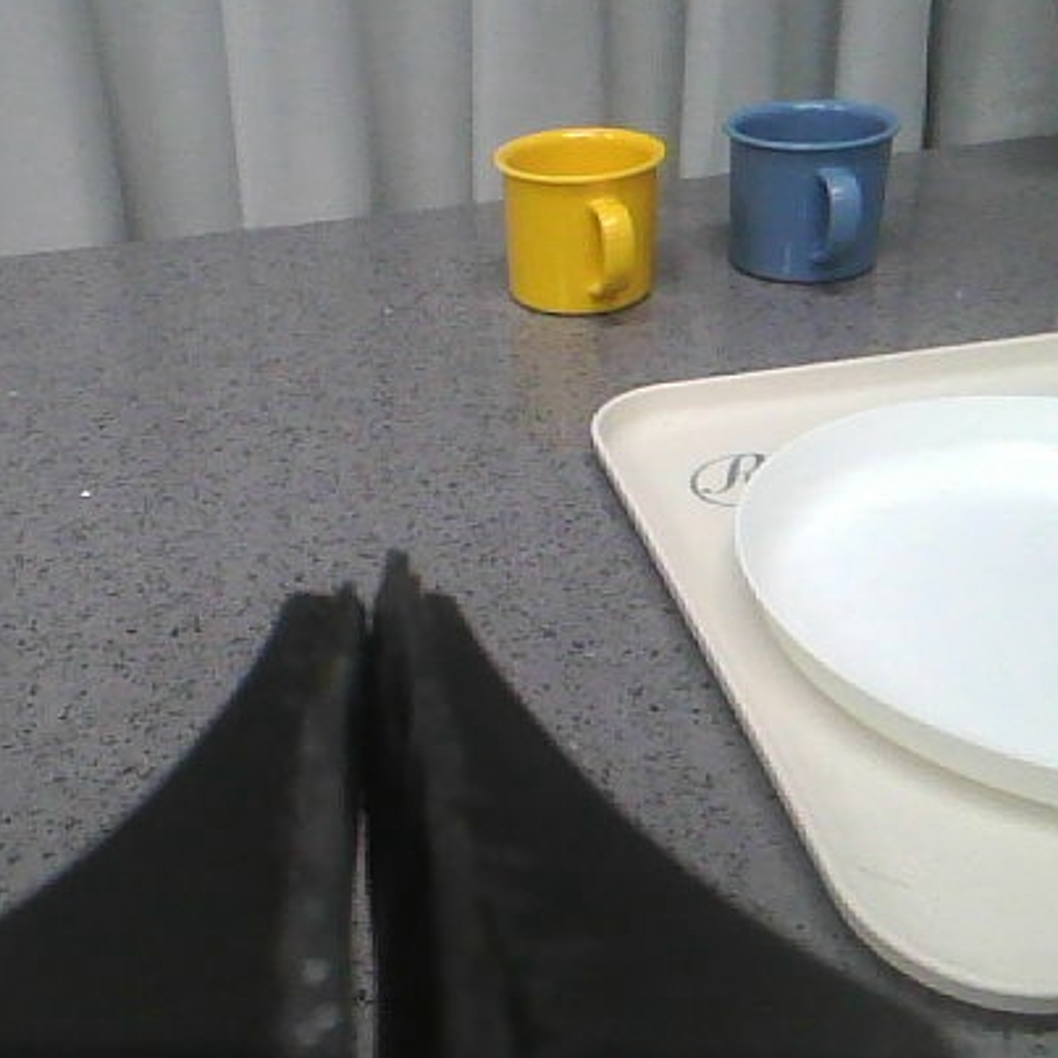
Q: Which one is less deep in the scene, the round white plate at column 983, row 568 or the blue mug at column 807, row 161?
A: The round white plate
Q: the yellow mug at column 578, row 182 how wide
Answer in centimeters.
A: About 6.5 centimeters
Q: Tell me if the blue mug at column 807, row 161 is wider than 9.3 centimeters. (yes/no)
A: No
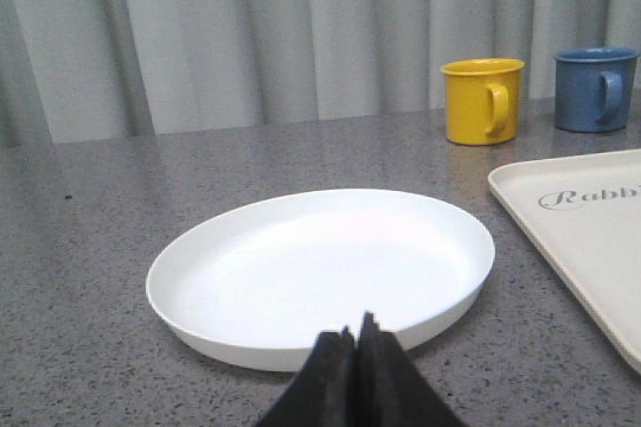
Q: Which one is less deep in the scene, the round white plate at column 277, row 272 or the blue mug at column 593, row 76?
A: The round white plate
